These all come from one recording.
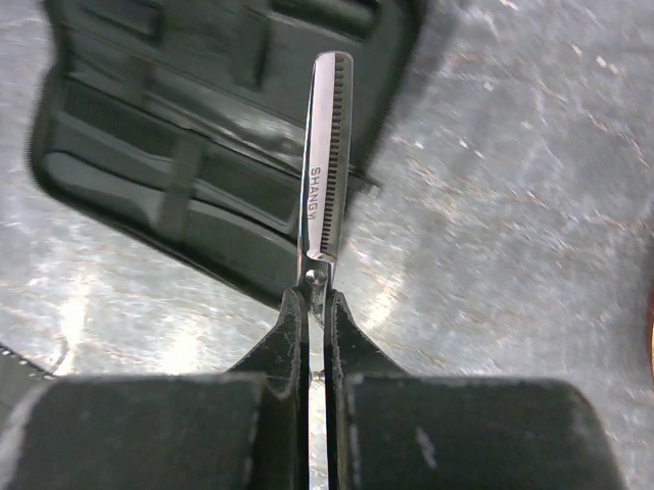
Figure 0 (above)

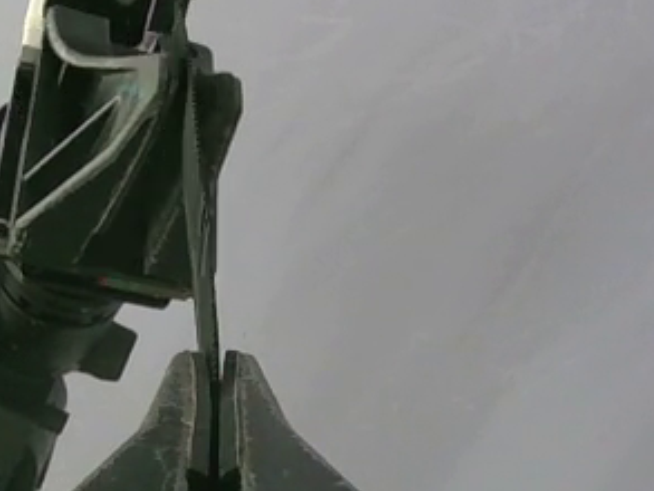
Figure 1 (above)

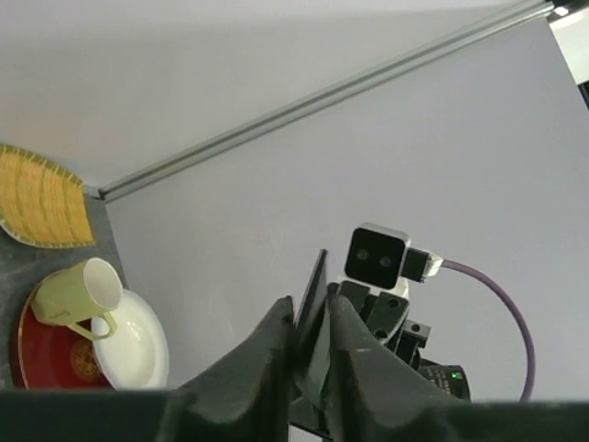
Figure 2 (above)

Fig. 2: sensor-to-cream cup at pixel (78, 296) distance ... 692 millimeters
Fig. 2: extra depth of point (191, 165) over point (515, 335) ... 192 millimeters
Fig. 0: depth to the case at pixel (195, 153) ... 260 millimeters
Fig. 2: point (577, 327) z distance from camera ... 790 millimeters
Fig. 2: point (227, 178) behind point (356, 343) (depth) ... 892 millimeters
